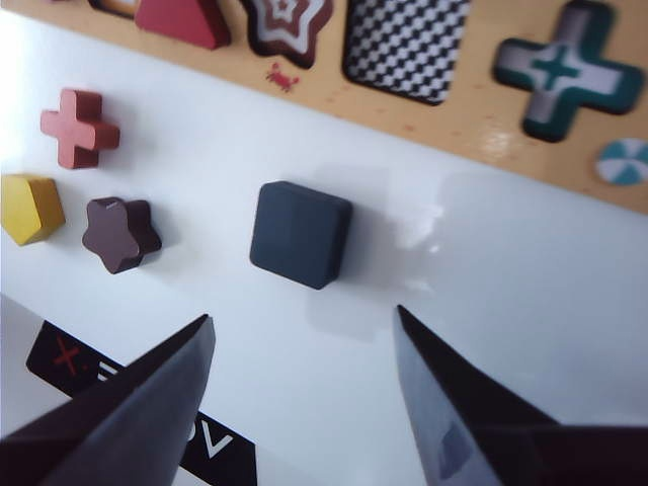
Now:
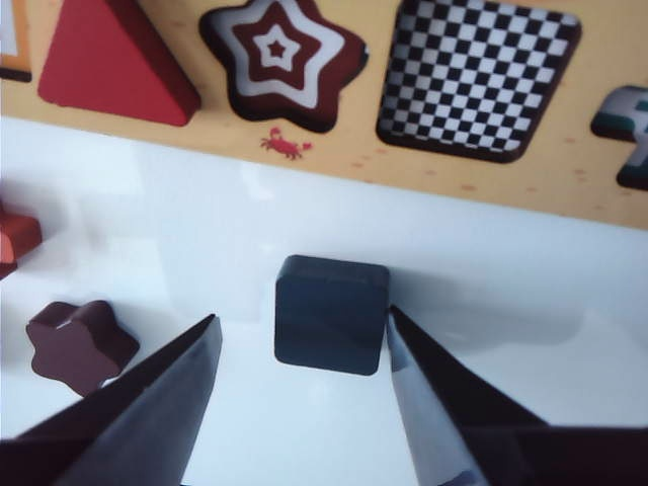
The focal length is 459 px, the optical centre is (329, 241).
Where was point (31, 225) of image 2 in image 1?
[114, 131]
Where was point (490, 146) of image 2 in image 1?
[427, 95]
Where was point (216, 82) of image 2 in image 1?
[240, 23]
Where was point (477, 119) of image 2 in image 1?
[415, 70]
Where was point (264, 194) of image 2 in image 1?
[268, 125]
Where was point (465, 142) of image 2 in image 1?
[409, 90]
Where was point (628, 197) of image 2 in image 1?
[534, 148]
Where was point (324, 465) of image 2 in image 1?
[278, 393]
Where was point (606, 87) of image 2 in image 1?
[498, 37]
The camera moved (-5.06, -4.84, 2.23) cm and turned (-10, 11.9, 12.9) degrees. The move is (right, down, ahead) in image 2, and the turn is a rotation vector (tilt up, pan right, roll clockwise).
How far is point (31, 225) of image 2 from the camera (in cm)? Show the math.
In image 1: (114, 131)
Lens distortion: small
Corrected for the turn = (114, 131) rotated by (10, -11.9, -12.9) degrees = (-68, 94)
Shift in y = 94 - 225 = -131 px
Pixels from centre = 94 - 241 = -147 px
Depth = (focal length × move down - pixels from centre × move ahead) / shift = (459 × (-4.84) - (-147) × 2.23) / (-131) = (-2221.56 - (-327.81)) / (-131) = -1893.75 / (-131) = 14.5 cm
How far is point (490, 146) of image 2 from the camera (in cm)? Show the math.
In image 1: (427, 95)
Lens distortion: small
Corrected for the turn = (427, 95) rotated by (10, -11.9, -12.9) degrees = (288, -5)
Shift in x = 288 - 490 = -202 px
Pixels from centre = 288 - 329 = -41 px
Depth = (focal length × move right - pixels from centre × move ahead) / shift = (459 × (-5.06) - (-41) × 2.23) / (-202) = (-2322.54 - (-91.43)) / (-202) = -2231.11 / (-202) = 11.0 cm
